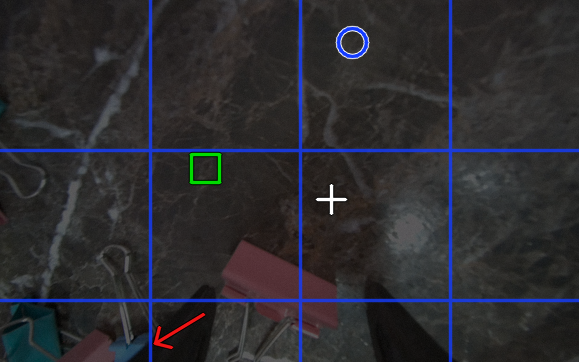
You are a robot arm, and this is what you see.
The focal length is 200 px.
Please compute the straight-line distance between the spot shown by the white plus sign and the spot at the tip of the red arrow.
7.6 centimeters

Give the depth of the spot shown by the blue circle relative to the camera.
7.4 centimeters

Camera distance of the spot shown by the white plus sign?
8.9 centimeters

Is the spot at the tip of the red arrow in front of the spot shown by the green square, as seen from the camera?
yes

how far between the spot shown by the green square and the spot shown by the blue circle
7.8 centimeters

